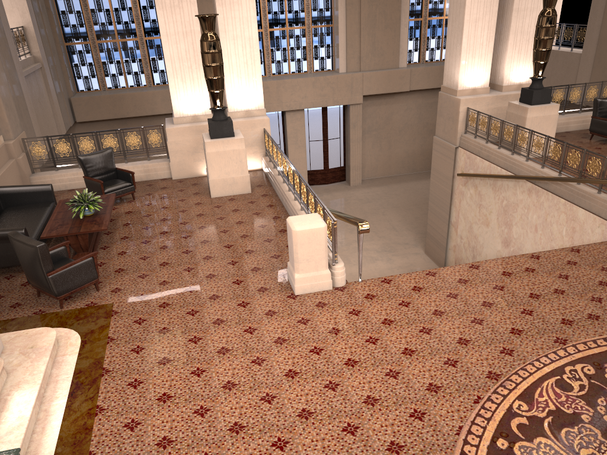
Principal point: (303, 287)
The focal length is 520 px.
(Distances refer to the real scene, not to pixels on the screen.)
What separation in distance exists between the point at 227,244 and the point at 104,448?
148 inches

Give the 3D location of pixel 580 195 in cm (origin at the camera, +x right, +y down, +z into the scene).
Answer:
(415, -137, 783)

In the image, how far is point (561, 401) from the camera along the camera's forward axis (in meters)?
4.28

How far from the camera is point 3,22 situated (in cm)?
1037

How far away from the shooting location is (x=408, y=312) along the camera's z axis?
555cm

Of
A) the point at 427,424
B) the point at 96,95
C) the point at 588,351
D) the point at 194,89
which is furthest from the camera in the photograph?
the point at 96,95

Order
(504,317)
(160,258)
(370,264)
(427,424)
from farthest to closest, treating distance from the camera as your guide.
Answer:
(370,264), (160,258), (504,317), (427,424)

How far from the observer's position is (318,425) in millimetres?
4174

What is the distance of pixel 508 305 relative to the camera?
5576 mm

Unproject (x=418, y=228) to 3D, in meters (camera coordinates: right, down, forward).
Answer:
(3.26, -1.65, 14.77)

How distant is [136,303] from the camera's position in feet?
19.7

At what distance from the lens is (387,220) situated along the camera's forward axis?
1540cm

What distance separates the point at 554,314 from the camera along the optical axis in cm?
538

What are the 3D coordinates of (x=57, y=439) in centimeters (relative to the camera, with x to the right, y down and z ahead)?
(-197, 122, 418)

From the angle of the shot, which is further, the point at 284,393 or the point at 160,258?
the point at 160,258

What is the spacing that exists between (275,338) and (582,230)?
5344mm

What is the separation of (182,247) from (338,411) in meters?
3.90

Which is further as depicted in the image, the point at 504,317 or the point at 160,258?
the point at 160,258

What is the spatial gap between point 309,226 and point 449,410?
2458 millimetres

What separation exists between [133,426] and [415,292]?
3307mm

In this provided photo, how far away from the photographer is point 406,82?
16.9m

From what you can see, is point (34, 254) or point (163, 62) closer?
point (34, 254)

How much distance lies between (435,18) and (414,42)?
0.99m
